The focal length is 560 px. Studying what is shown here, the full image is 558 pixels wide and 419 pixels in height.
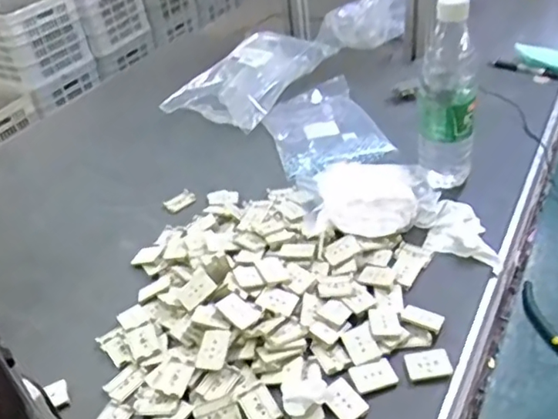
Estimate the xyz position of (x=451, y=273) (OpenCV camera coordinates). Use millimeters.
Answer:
(181, 67, 588)

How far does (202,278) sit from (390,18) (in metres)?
0.666

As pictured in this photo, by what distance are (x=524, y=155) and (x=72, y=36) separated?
71.71 inches

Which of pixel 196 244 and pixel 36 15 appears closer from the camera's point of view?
pixel 196 244

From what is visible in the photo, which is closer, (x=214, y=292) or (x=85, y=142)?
(x=214, y=292)

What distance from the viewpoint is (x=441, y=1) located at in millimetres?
571

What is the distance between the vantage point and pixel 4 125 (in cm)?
197.2

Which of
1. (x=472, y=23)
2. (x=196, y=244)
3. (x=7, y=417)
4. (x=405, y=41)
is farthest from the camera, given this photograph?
(x=472, y=23)

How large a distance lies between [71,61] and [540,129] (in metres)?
1.830

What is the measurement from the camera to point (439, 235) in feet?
2.002

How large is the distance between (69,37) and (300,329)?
189.7cm

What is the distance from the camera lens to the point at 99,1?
2105 mm

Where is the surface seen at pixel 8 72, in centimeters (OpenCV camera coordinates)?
(-100.8, -50.9, 208.1)

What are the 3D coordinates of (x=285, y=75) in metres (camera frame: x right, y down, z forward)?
(0.010, -0.208, 0.871)

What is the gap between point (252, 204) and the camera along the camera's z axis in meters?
0.694

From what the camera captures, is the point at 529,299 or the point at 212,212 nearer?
the point at 529,299

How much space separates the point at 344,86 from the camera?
2.807 feet

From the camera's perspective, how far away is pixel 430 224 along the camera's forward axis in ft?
2.115

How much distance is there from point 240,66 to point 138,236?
33.5cm

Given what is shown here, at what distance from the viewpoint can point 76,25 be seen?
2.075 m

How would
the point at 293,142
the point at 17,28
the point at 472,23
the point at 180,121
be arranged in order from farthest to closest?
1. the point at 17,28
2. the point at 472,23
3. the point at 180,121
4. the point at 293,142

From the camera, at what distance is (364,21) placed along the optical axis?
1008 millimetres

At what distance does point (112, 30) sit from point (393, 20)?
4.941ft
